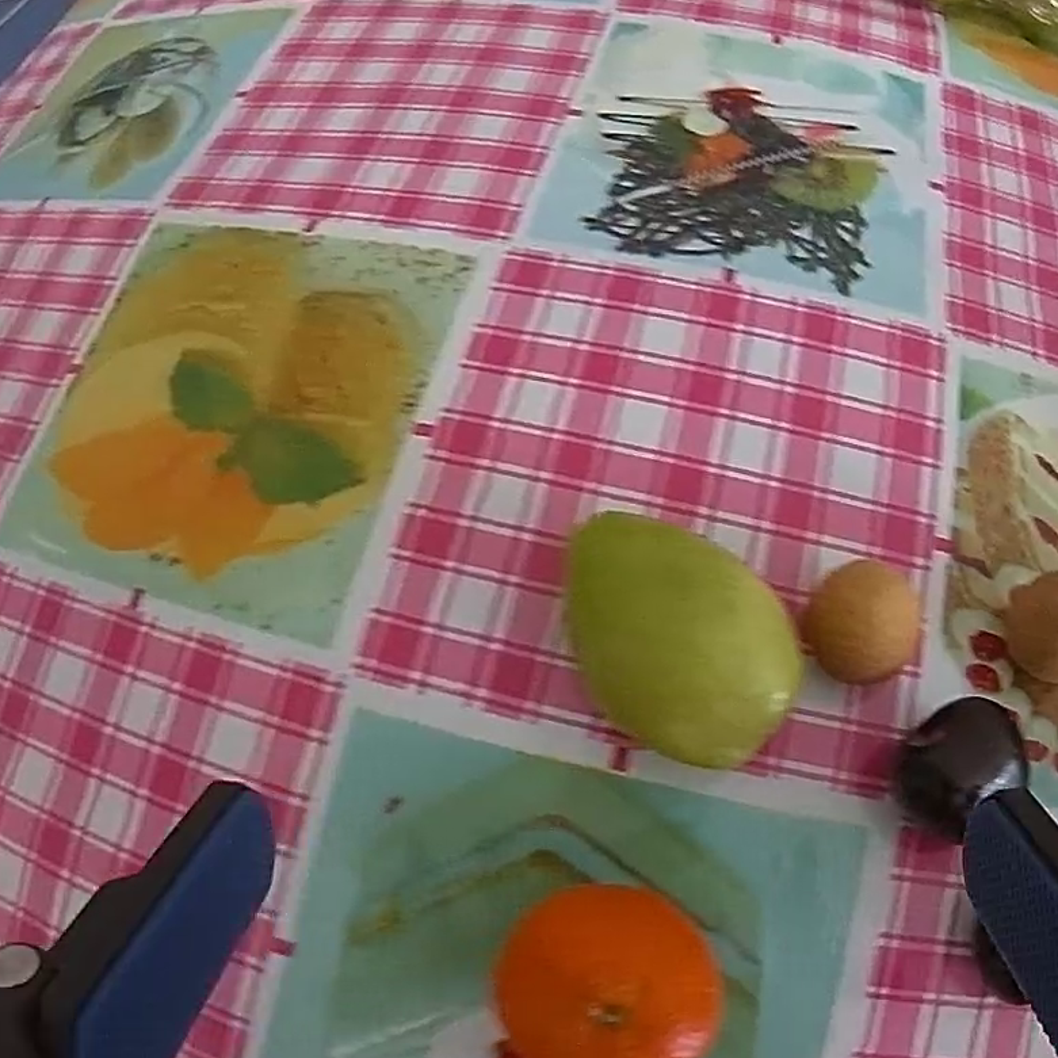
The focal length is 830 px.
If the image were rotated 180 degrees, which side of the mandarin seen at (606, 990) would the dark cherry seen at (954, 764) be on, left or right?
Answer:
Left.
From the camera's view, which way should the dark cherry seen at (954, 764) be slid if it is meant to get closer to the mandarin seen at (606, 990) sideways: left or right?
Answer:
Left.
